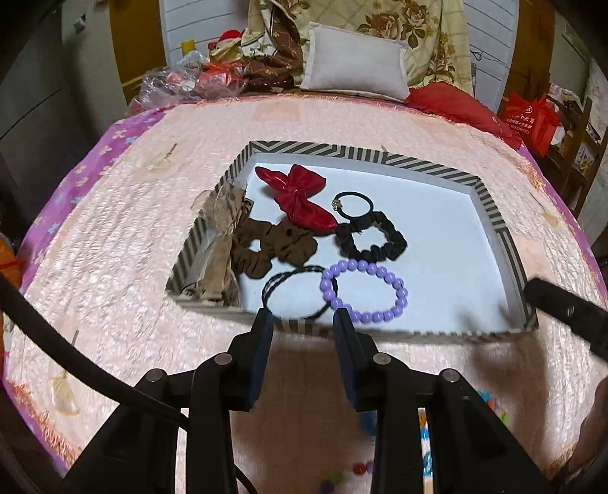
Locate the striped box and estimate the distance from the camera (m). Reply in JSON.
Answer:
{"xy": [494, 224], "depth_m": 0.218}

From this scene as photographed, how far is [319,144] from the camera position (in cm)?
27.3

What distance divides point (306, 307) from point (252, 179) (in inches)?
7.14

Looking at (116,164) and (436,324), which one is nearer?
(436,324)

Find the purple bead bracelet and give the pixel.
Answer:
(364, 290)

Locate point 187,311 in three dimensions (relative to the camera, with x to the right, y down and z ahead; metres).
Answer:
(-0.101, 0.049, 0.181)

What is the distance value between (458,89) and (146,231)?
99.9cm

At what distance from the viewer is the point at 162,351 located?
15.8 centimetres

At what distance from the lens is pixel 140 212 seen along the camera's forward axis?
0.259m

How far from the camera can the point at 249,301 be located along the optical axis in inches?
7.38

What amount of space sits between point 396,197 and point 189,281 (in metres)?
0.244

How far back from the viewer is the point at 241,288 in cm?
19.4

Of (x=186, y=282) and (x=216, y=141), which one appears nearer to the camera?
(x=186, y=282)

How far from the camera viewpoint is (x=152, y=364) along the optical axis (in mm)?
150

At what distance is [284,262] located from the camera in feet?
0.688

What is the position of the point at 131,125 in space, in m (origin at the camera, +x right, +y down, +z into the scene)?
(-0.497, -0.373, 0.457)

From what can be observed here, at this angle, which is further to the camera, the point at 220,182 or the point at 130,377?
the point at 220,182

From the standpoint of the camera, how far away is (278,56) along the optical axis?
615 mm

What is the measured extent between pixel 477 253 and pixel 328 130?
32.1 cm
